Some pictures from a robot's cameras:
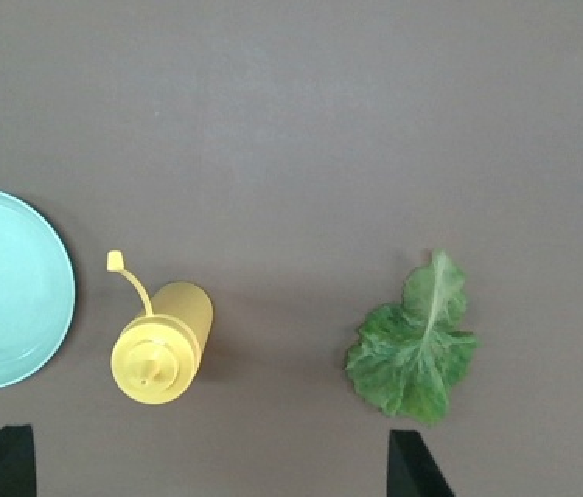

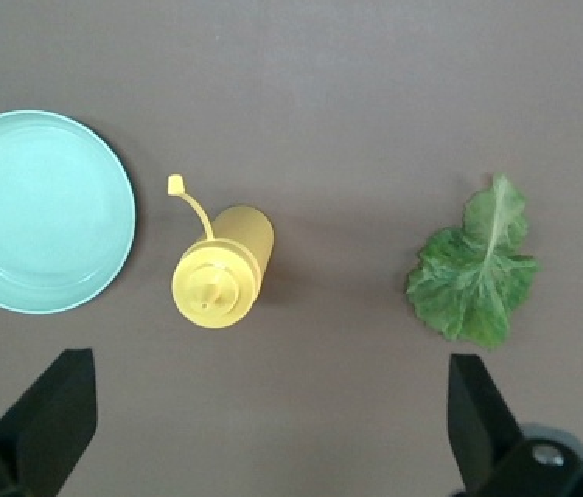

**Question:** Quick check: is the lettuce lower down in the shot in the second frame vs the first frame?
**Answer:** no

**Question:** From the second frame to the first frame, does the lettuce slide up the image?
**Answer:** no

